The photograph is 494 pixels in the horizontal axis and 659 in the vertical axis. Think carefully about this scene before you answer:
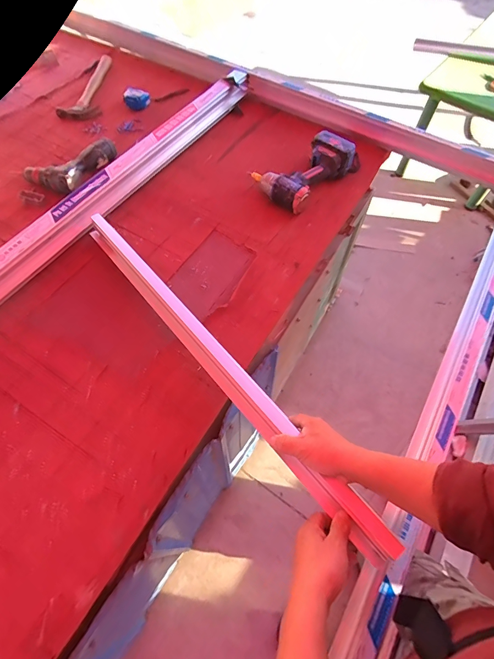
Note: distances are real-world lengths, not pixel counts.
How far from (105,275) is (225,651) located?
1109mm

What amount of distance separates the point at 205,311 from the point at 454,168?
815mm

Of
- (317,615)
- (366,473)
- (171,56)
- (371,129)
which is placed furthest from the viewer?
(171,56)

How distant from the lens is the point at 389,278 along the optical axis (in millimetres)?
1768

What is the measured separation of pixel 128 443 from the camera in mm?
614

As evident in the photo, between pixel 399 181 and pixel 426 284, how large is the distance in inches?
28.52

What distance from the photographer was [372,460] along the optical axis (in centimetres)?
44.4

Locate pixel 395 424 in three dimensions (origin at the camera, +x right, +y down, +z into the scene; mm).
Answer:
(580, 371, 1397)

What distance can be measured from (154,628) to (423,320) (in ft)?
5.105

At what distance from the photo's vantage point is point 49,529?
549 mm

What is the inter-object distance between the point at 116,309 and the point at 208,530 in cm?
84.5

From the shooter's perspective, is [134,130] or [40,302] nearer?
[40,302]

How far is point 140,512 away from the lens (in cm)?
56.9

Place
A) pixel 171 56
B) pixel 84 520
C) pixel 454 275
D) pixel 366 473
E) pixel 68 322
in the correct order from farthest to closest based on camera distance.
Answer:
pixel 454 275
pixel 171 56
pixel 68 322
pixel 84 520
pixel 366 473

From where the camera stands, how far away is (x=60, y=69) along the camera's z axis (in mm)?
1175

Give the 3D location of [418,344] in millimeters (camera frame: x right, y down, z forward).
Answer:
(762, 67, 1582)

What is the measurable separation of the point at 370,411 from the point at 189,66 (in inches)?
54.26

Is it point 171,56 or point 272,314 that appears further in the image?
point 171,56

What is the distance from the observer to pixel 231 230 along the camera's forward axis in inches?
33.85

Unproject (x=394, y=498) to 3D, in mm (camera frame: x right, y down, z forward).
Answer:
(177, 203, 429)

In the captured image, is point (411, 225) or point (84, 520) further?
point (411, 225)

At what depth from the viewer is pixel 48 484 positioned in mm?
580

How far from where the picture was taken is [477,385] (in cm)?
145.4
